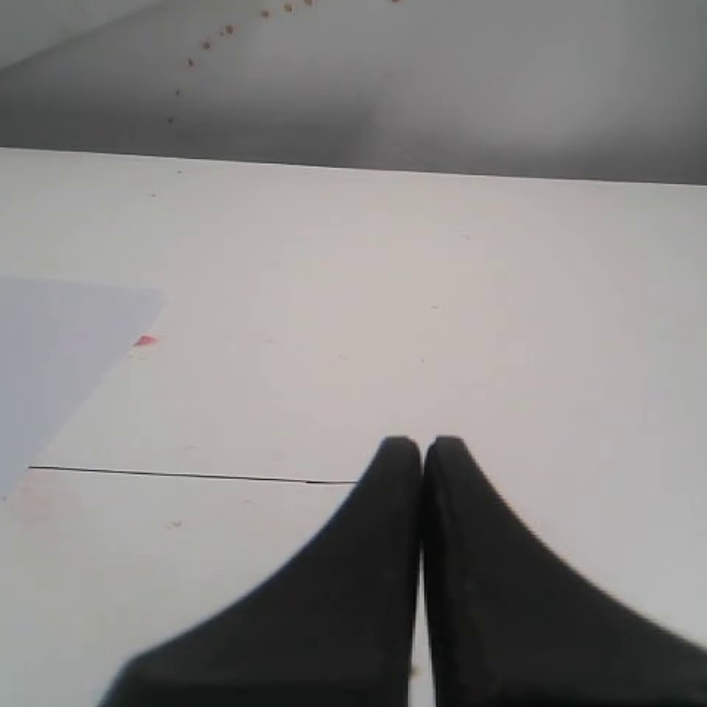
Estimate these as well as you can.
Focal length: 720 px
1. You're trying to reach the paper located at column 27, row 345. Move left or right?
Left
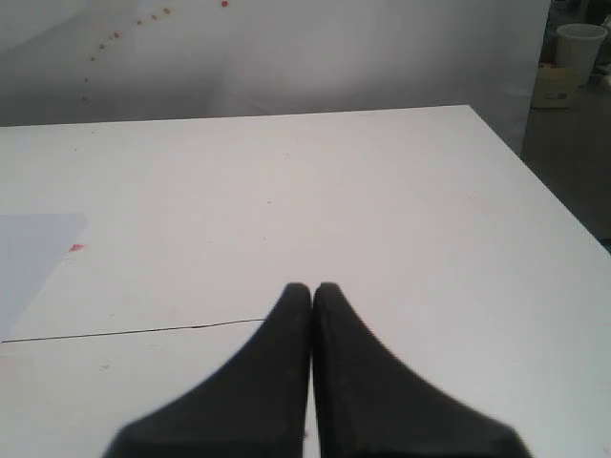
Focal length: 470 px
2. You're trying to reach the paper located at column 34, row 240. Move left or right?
Left
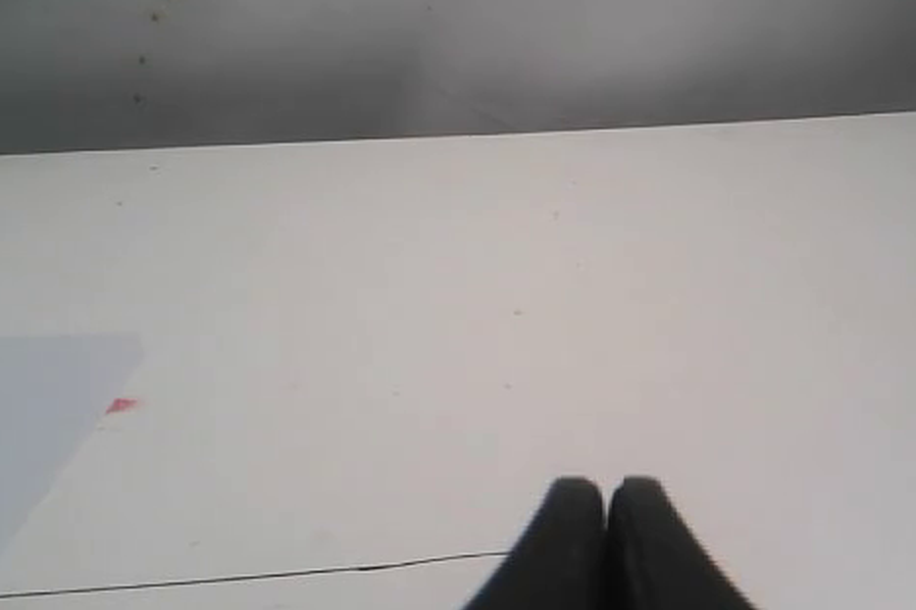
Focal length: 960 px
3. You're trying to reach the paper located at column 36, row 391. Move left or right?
Left
